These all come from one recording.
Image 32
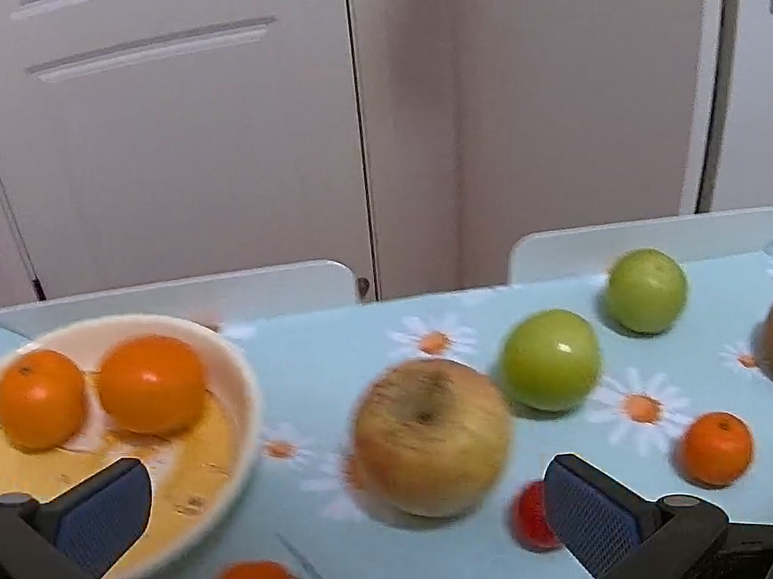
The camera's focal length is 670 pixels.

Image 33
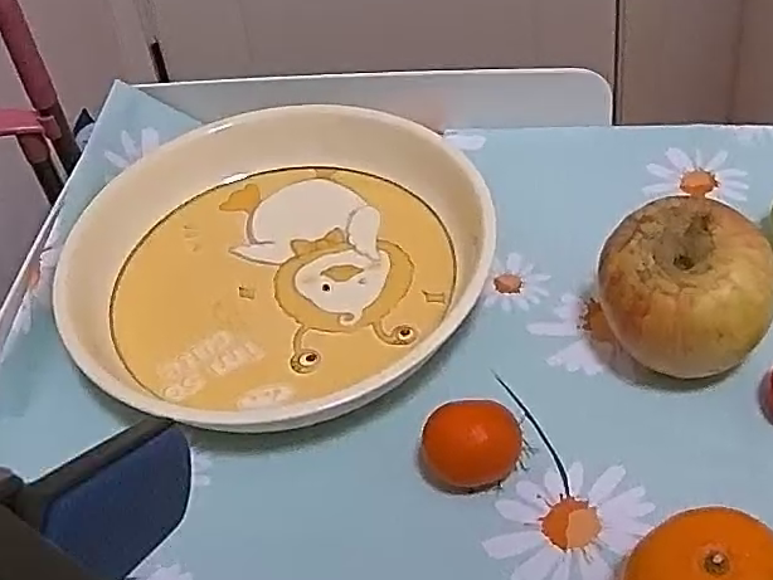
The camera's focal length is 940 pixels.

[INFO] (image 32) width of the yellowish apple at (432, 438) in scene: 7.2 cm
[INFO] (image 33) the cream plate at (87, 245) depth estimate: 41.9 cm
